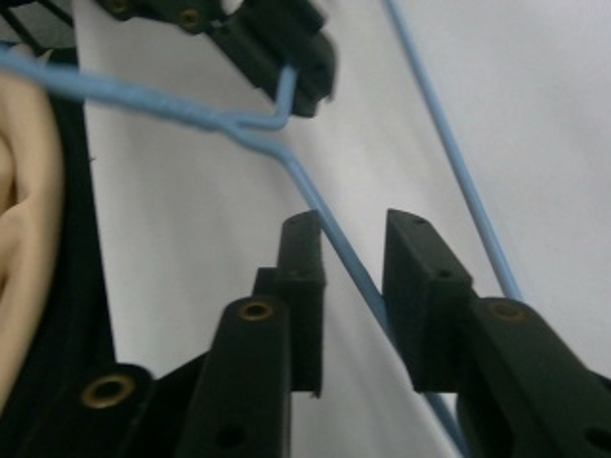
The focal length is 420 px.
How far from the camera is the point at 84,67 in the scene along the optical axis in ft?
0.907

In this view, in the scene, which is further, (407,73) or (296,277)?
(407,73)

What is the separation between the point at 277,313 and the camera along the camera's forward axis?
7.3 cm

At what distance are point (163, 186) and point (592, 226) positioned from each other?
0.204 metres

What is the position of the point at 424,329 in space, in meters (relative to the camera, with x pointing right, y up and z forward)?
(0.023, -0.019, 0.078)

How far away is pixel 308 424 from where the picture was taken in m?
0.168

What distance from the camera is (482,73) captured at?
0.639ft

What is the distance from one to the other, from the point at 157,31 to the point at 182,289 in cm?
17.2

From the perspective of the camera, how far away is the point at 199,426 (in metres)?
0.050

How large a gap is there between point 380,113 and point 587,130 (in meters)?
0.089

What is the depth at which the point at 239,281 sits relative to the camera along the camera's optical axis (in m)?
0.197

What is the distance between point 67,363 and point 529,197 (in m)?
0.272

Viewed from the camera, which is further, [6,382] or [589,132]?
[6,382]

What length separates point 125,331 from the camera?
206 mm

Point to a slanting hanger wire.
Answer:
(340, 243)

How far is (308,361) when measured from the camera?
0.081m

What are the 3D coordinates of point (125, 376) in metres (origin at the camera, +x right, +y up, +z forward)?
(-0.027, -0.022, 0.062)

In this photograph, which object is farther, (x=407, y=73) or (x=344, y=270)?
(x=407, y=73)
